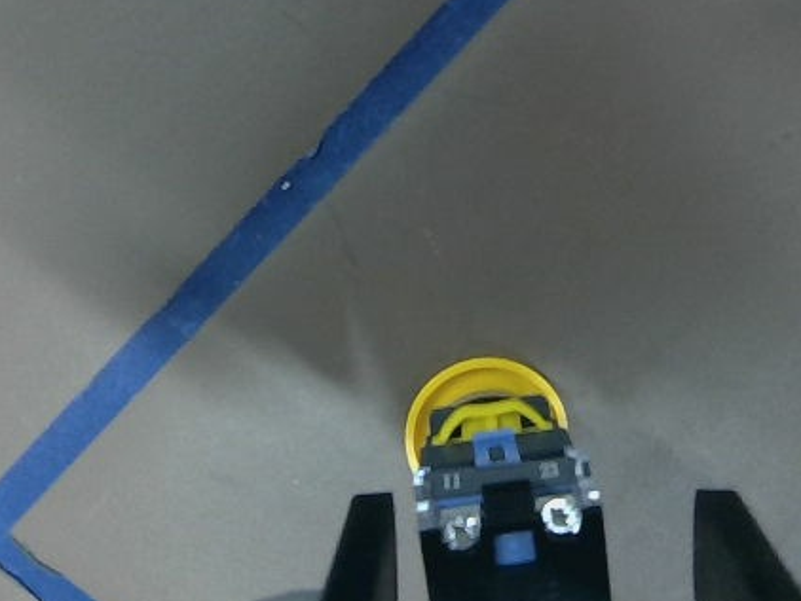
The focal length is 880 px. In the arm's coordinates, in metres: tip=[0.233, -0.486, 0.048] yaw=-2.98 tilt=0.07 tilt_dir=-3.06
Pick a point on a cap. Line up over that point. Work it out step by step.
Cap: pixel (481, 400)
Where the gripper would land: (542, 538)
Error right in the picture: about -0.009 m
Error up in the picture: about 0.016 m
Picture right, in the arm's axes = (cos(yaw), sin(yaw)) = (cos(-2.98), sin(-2.98)) = (-0.987, -0.161)
Picture up, in the arm's axes = (-sin(yaw), cos(yaw)) = (0.161, -0.987)
Move = error right * picture right + error up * picture up = -0.009 * (-0.987, -0.161) + 0.016 * (0.161, -0.987) = (0.011, -0.014) m
Target = tip + move = (0.233, -0.486) + (0.011, -0.014) = (0.244, -0.500) m
Length of the move = sqrt(0.011^2 + (-0.014)^2) = 0.018 m
Lined up to begin with (within 0.02 m)? 0.018 < 0.02, so yes
